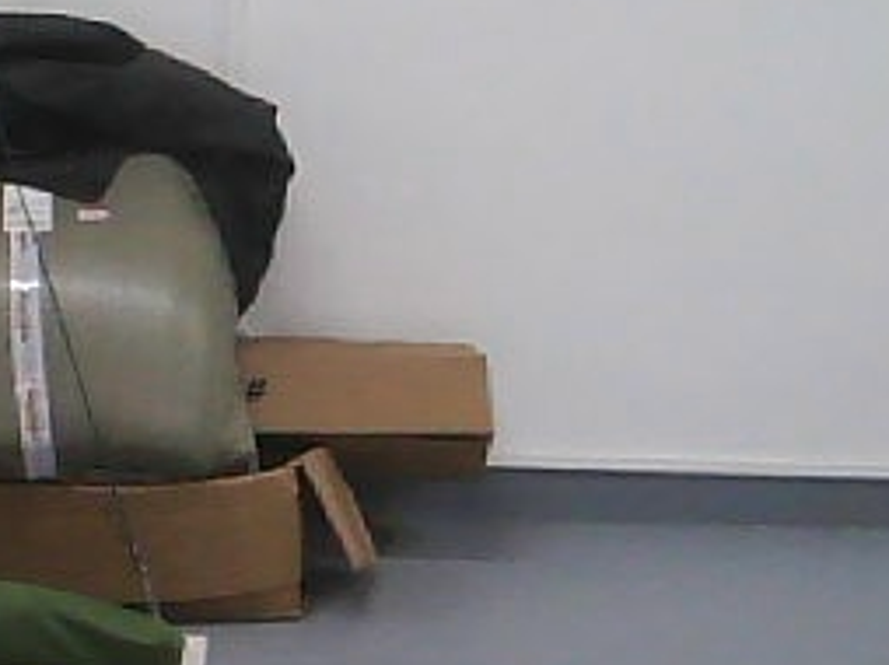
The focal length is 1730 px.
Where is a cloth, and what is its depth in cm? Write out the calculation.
Location: (57, 96)
Opposite edges: (81, 198), (160, 53)
Apparent span = √((160 - 81)² + (198 - 53)²) = 165 px
True span ≈ 28.0 cm
Depth = focal length · true span / apparent span = 1730 · 28.0 / 165 = 293.6 cm
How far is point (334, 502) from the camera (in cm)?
274.0
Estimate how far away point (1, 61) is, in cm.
277.1
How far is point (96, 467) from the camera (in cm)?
259.6
